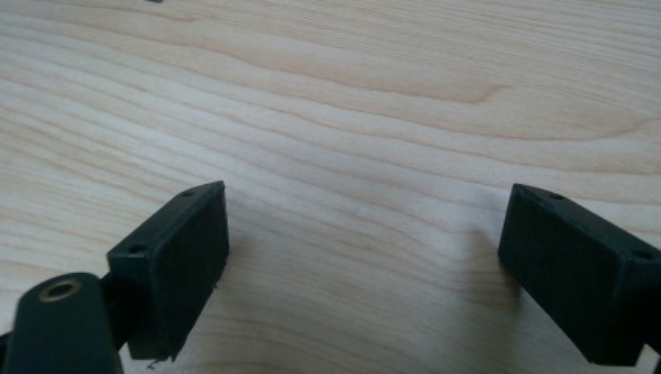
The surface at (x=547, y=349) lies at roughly 0.09 meters from the camera.
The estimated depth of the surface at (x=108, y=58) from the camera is 0.14 meters.
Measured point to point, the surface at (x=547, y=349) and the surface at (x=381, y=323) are 0.04 meters apart.
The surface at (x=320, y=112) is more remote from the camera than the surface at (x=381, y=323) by 0.03 meters.
